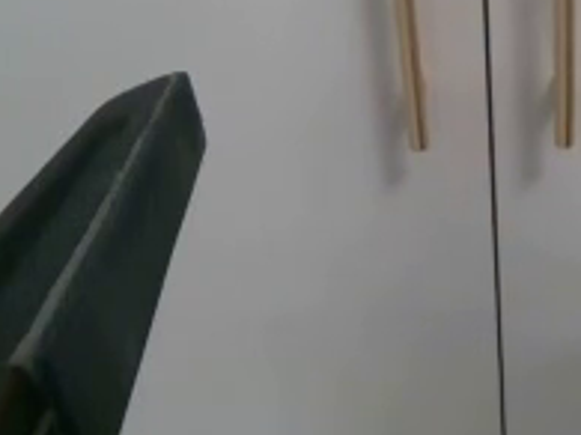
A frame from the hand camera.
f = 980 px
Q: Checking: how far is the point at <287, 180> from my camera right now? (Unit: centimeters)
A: 58.0 cm
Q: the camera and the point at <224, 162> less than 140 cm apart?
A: yes
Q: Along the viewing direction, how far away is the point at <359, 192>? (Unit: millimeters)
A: 579 mm
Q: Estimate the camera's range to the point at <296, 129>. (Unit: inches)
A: 21.9 in
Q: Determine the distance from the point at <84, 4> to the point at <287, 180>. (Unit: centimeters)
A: 14.6 cm
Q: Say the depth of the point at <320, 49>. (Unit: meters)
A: 0.520 m
